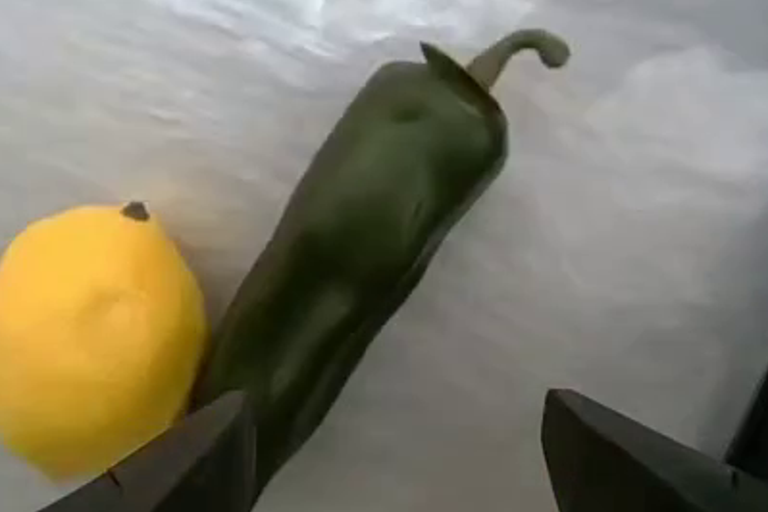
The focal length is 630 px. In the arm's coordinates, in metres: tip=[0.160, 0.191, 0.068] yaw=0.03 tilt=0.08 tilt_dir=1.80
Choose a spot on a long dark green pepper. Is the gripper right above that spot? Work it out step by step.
Long dark green pepper: pixel (355, 253)
Where the gripper would land: (391, 338)
Gap right in the image ≈ -0.009 m
Gap up in the image ≈ 0.023 m
Image right, in the arm's axes = (cos(yaw), sin(yaw)) = (cos(0.03), sin(0.03)) = (1.000, 0.030)
Image up, in the arm's axes = (-sin(yaw), cos(yaw)) = (-0.030, 1.000)
Move = gap right * image right + gap up * image up = -0.009 * (1.000, 0.030) + 0.023 * (-0.030, 1.000) = (-0.010, 0.023) m
Target = tip + move = (0.160, 0.191) + (-0.010, 0.023) = (0.150, 0.214) m
Distance to move = sqrt((-0.010)^2 + 0.023^2) = 0.025 m
Lined up (within 0.02 m)? 0.025 >= 0.02, so no
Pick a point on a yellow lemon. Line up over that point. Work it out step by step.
Yellow lemon: pixel (91, 339)
Where the gripper would land: (391, 338)
Gap right in the image ≈ -0.064 m
Gap up in the image ≈ 0.006 m
Image right, in the arm's axes = (cos(yaw), sin(yaw)) = (cos(0.03), sin(0.03)) = (1.000, 0.030)
Image up, in the arm's axes = (-sin(yaw), cos(yaw)) = (-0.030, 1.000)
Move = gap right * image right + gap up * image up = -0.064 * (1.000, 0.030) + 0.006 * (-0.030, 1.000) = (-0.064, 0.004) m
Target = tip + move = (0.160, 0.191) + (-0.064, 0.004) = (0.096, 0.195) m
Distance to move = sqrt((-0.064)^2 + 0.004^2) = 0.064 m
Lined up to begin with (within 0.02 m)? 0.064 >= 0.02, so no
